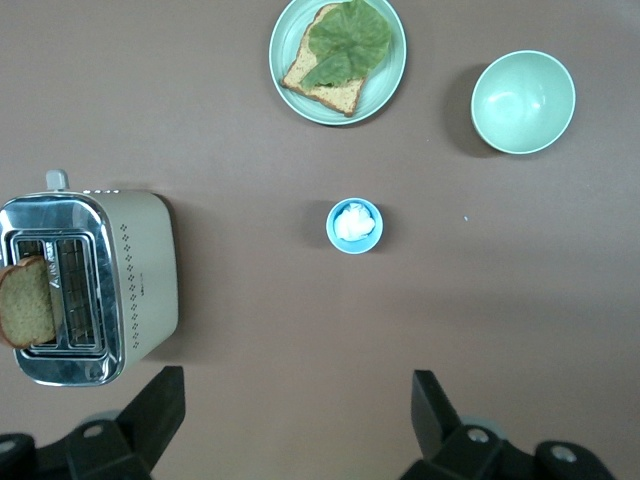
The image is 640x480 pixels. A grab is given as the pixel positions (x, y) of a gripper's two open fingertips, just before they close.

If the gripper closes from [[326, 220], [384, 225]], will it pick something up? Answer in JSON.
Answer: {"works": true}

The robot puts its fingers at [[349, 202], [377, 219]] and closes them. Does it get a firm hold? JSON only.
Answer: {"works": false, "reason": "too_narrow"}

